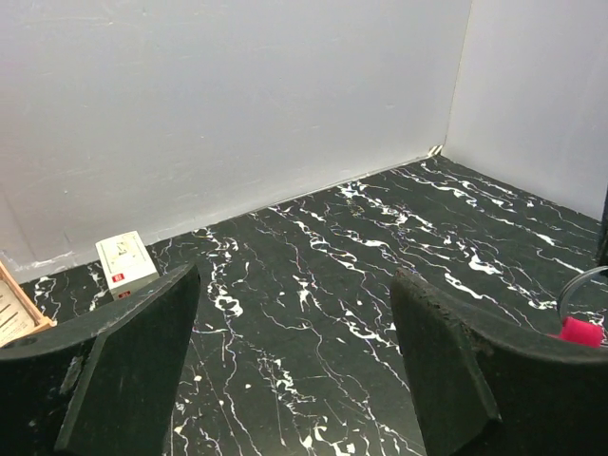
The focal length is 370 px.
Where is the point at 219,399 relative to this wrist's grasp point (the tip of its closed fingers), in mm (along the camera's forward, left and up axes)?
(178, 66, -130)

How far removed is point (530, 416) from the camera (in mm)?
61

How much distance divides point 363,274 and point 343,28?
0.393 meters

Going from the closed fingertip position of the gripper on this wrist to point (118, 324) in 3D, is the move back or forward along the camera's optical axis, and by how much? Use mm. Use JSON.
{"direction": "back", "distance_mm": 63}

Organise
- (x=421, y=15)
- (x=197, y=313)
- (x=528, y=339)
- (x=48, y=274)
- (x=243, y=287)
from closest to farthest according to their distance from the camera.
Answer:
(x=528, y=339)
(x=197, y=313)
(x=243, y=287)
(x=48, y=274)
(x=421, y=15)

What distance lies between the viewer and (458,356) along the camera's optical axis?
3.39 inches

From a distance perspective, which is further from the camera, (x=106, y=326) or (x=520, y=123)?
(x=520, y=123)

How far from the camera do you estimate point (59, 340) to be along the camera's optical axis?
7.5cm

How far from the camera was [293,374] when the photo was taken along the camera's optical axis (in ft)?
1.136

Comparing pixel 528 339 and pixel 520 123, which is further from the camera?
pixel 520 123

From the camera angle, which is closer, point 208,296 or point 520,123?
point 208,296

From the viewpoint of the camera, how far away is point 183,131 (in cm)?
53.0

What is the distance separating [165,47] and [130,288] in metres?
0.305

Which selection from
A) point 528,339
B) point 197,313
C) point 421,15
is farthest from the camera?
point 421,15

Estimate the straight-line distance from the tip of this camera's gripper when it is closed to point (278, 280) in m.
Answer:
0.315

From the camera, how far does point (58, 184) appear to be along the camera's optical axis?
1.567ft

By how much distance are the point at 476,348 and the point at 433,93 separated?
0.764m

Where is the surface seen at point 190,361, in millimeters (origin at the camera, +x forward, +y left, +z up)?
(363, 104, -128)

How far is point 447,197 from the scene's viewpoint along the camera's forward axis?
0.625 metres

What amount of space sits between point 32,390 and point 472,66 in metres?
0.829

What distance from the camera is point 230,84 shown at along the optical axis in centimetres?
53.5

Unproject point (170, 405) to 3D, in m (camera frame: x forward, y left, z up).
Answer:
(0.118, 0.040, -0.056)

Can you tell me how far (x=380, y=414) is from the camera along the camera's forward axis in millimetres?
311

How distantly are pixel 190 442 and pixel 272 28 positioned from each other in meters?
0.518

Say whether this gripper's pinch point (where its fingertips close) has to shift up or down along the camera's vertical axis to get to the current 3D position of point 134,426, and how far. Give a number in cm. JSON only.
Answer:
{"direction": "down", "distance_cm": 3.0}

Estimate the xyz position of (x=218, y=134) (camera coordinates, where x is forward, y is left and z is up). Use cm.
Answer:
(55.7, 11.8, 14.4)

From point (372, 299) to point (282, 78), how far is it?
36.2 centimetres
